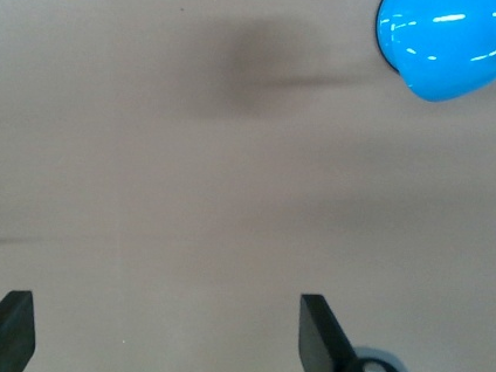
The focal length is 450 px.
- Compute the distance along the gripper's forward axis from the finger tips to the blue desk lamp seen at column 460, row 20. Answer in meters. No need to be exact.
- 0.15 meters.
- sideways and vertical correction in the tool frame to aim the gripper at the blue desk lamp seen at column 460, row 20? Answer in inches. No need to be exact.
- Right: 7 inches / up: 5 inches.
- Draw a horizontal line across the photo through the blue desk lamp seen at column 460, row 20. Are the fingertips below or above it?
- Below.
